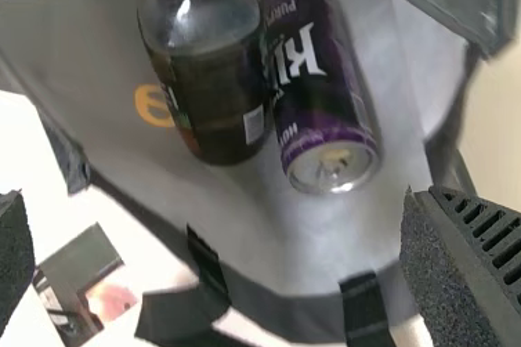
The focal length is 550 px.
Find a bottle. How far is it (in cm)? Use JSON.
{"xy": [201, 15], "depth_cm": 28.0}
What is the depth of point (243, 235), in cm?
35.4
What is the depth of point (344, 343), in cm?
31.6
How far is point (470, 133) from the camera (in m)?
0.362
